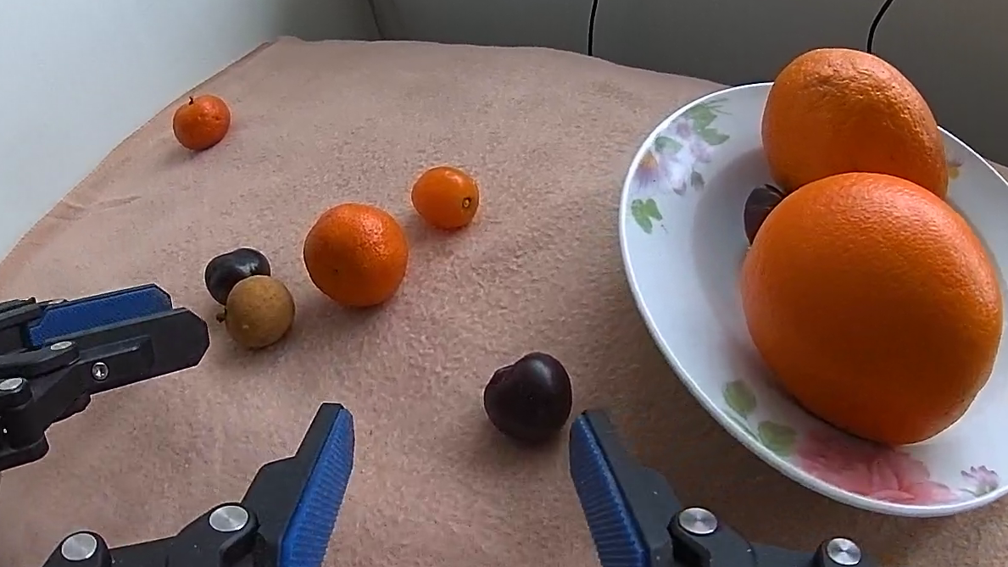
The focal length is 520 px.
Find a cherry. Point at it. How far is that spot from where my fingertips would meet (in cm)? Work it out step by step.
Where the fingertips would meet: at (459, 430), depth ≈ 12.9 cm
Cherry: at (529, 397), depth ≈ 13.4 cm
Forward = object depth - fingertip depth = 13.4 - 12.9 = 0.5 cm
Right of the fingertips ≈ 1.8 cm
Down from the fingertips ≈ -0.8 cm
Straight-line distance = √(forward² + right² + down²) = √(0.5² + 1.8² + (-0.8)²) = 2.0 cm
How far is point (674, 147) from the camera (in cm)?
17.0
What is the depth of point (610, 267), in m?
0.177
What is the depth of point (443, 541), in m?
0.128
